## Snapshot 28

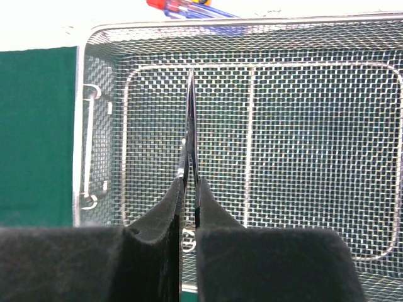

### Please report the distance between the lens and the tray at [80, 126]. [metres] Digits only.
0.242

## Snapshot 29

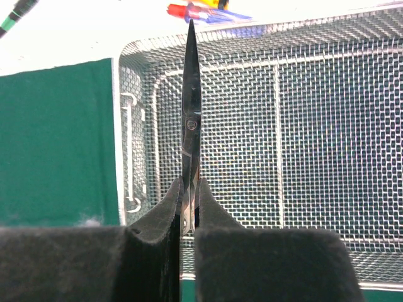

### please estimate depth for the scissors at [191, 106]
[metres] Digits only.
0.127

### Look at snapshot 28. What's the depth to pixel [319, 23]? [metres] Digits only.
0.244

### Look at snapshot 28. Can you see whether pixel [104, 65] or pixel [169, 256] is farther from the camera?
pixel [104, 65]

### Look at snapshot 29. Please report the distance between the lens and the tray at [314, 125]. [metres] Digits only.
0.285

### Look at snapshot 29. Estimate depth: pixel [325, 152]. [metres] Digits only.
0.283

